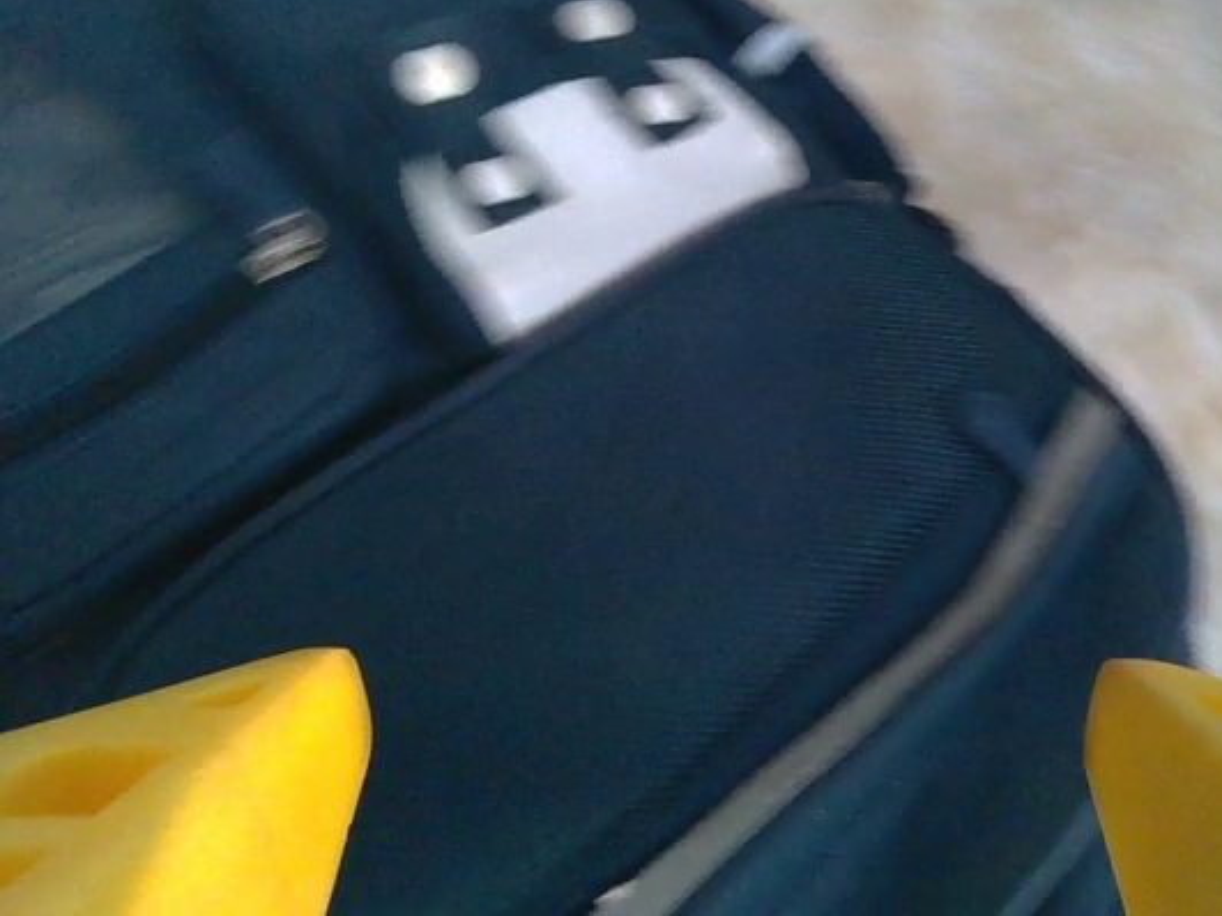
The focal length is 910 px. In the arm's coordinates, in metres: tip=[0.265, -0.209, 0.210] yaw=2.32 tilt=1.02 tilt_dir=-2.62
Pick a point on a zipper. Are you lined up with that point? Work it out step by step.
Zipper: pixel (284, 247)
Where the gripper would land if it went straight down: (562, 785)
Gap right in the image ≈ -0.076 m
Gap up in the image ≈ 0.117 m
Image right, in the arm's axes = (cos(yaw), sin(yaw)) = (cos(2.32), sin(2.32)) = (-0.681, 0.732)
Image up, in the arm's axes = (-sin(yaw), cos(yaw)) = (-0.732, -0.681)
Move = gap right × image right + gap up × image up = -0.076 × (-0.681, 0.732) + 0.117 × (-0.732, -0.681) = (-0.034, -0.135) m
Target = tip + move = (0.265, -0.209) + (-0.034, -0.135) = (0.231, -0.344) m
Length of the move = √((-0.034)² + (-0.135)²) = 0.139 m
Lined up (within 0.02 m)? 0.139 ≥ 0.02, so no
